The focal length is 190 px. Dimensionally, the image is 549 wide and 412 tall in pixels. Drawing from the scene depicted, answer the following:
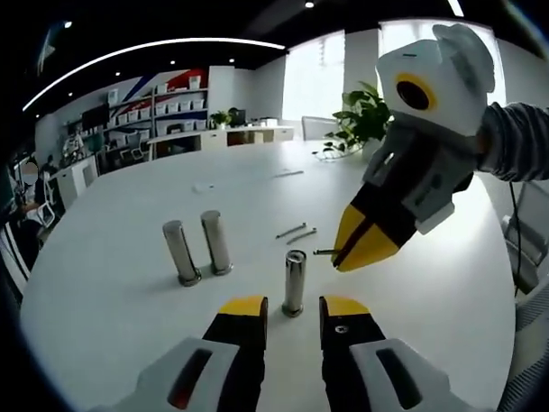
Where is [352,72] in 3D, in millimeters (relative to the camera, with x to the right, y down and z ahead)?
(1120, -2045, 2201)

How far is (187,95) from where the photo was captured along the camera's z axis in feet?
13.24

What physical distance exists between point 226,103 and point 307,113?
2543 mm

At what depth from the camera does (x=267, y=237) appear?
0.25 m

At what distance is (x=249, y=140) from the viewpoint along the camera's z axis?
3569mm

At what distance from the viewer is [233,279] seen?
0.589 ft

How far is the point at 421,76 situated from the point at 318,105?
142.97 inches

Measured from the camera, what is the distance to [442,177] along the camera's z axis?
0.09 metres

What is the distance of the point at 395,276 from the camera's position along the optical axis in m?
0.17

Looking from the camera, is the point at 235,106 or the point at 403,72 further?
the point at 235,106

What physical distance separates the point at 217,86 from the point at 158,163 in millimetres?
4899

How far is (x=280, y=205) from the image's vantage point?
1.096ft

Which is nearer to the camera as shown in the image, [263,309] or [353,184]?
[263,309]

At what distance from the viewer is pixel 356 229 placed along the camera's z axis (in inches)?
5.11

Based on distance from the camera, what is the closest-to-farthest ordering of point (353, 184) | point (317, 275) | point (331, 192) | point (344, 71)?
1. point (317, 275)
2. point (331, 192)
3. point (353, 184)
4. point (344, 71)

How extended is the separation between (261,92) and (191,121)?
6.648ft

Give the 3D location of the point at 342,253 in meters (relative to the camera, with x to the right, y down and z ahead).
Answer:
(0.051, 0.036, 0.134)
